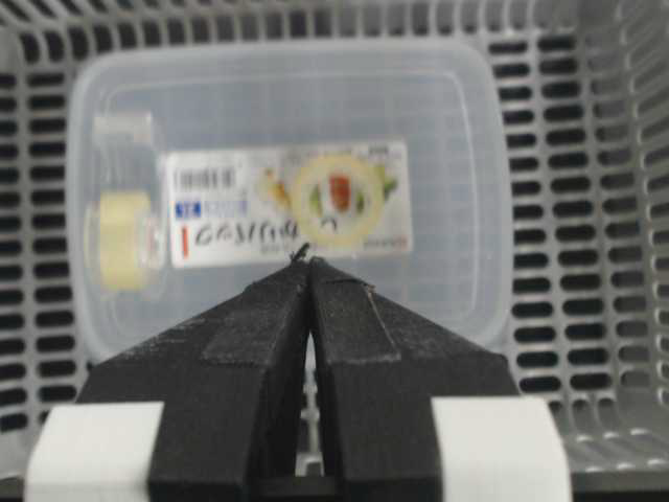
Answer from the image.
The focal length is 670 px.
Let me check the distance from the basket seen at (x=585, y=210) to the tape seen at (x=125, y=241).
Around 268 millimeters.
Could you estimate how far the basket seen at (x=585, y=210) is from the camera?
Around 398 millimeters.
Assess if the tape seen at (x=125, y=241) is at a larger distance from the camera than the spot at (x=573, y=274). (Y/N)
N.
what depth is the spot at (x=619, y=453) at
Around 363 millimeters.
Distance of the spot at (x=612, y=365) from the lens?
Around 386 millimeters.
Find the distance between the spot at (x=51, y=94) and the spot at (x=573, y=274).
Around 328 millimeters.
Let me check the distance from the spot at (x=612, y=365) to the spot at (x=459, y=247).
Around 142 millimeters.
